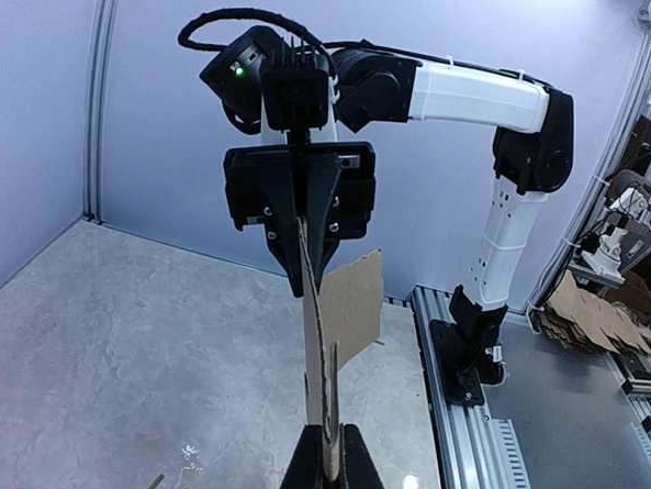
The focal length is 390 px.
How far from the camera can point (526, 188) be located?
41.8 cm

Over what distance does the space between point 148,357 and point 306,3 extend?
60.1 centimetres

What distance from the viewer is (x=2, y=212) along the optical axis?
0.470 meters

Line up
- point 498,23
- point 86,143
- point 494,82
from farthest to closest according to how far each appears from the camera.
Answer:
point 86,143, point 498,23, point 494,82

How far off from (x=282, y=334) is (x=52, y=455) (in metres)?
0.381

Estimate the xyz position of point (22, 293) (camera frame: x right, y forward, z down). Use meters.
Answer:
(-0.481, 0.482, 0.078)

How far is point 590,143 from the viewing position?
0.637 meters

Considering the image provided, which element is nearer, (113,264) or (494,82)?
(494,82)

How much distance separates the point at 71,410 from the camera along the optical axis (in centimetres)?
36.7

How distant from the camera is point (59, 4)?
442 mm

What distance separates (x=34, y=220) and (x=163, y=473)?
1.652 feet

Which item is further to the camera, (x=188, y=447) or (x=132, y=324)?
(x=132, y=324)

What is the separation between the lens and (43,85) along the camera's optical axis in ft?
1.595

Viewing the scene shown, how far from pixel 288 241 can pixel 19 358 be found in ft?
1.494

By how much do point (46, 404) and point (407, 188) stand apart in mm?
683

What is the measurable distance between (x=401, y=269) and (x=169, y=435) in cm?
56.4

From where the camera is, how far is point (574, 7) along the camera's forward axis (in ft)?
1.688

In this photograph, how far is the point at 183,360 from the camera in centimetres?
49.3

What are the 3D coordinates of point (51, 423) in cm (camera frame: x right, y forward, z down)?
(-32.1, 34.0, 20.9)

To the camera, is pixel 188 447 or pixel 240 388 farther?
pixel 240 388

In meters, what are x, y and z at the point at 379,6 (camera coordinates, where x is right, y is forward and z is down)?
(0.090, 0.560, -0.397)

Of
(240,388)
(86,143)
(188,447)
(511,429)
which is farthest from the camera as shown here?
(86,143)

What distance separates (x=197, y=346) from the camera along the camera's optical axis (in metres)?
0.524
